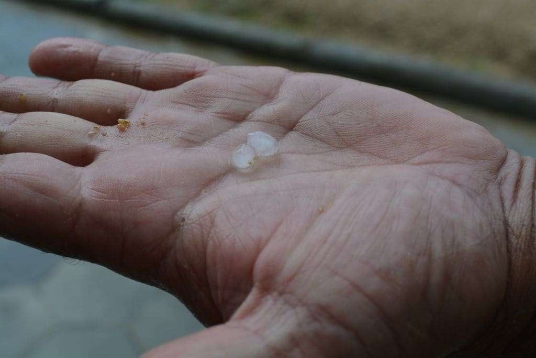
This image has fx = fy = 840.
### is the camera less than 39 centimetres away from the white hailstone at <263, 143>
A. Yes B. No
A.

